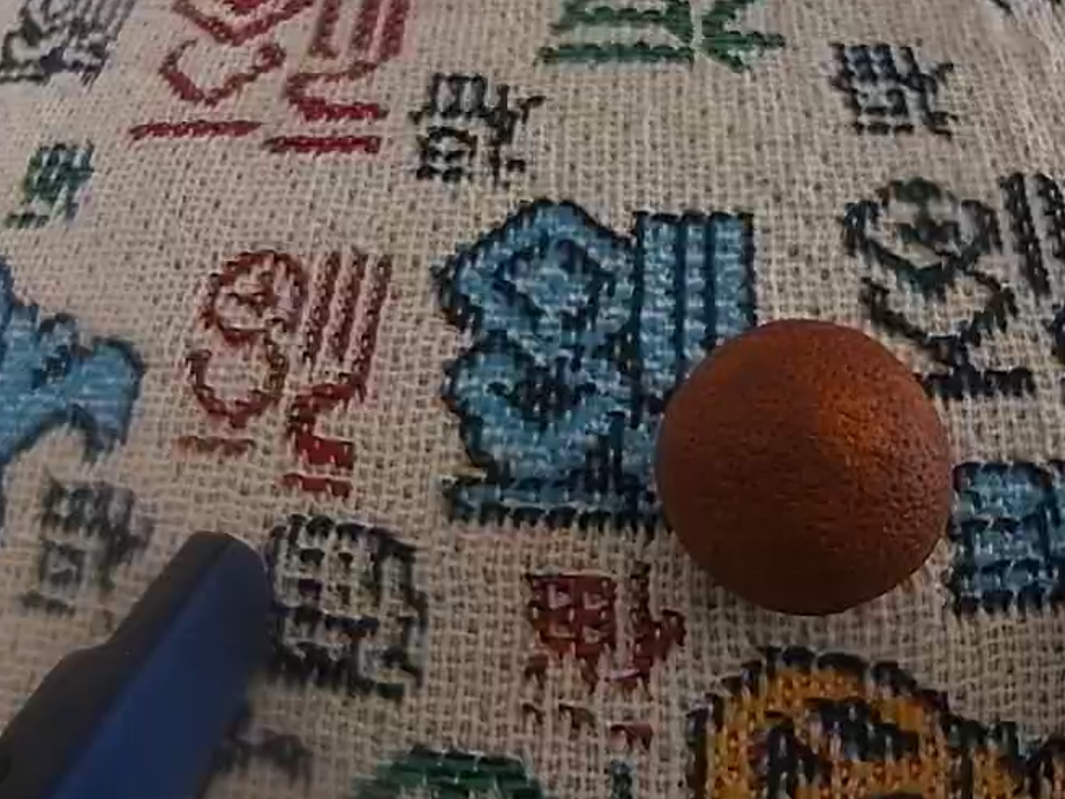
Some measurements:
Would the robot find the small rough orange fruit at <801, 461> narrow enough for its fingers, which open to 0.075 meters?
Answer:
Yes.
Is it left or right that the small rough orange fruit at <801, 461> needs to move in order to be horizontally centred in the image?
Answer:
left
